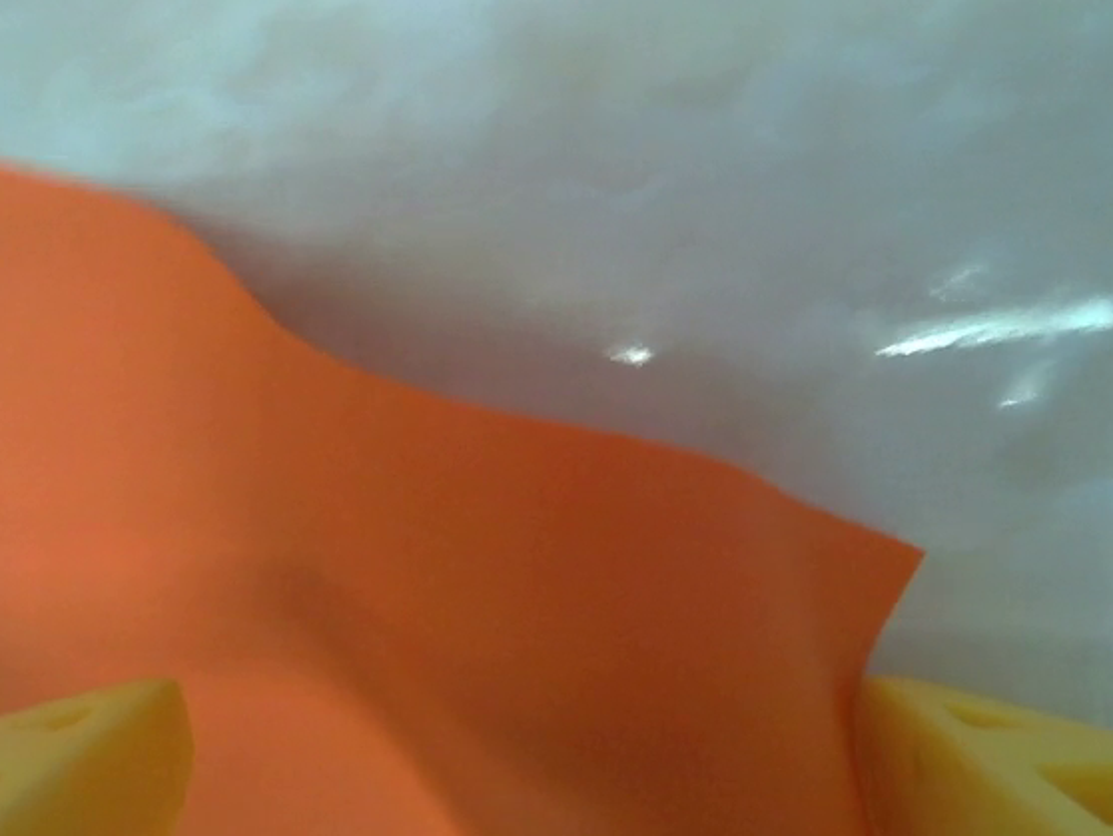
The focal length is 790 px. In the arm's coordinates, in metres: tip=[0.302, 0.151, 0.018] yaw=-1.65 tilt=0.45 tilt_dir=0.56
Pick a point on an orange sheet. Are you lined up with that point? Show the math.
Orange sheet: at (485, 649)
Going straight down, the gripper lands at: (538, 686)
Offset right in the picture ≈ -0.006 m
Offset up in the picture ≈ 0.005 m
Picture right, in the arm's axes = (cos(yaw), sin(yaw)) = (cos(-1.65), sin(-1.65)) = (-0.079, -0.997)
Picture up, in the arm's axes = (-sin(yaw), cos(yaw)) = (0.997, -0.079)
Move = offset right × picture right + offset up × picture up = -0.006 × (-0.079, -0.997) + 0.005 × (0.997, -0.079) = (0.005, 0.006) m
Goal = tip + move = (0.302, 0.151) + (0.005, 0.006) = (0.307, 0.157) m
Length of the move = √(0.005² + 0.006²) = 0.008 m
Lined up (within 0.02 m)? 0.008 < 0.02, so yes
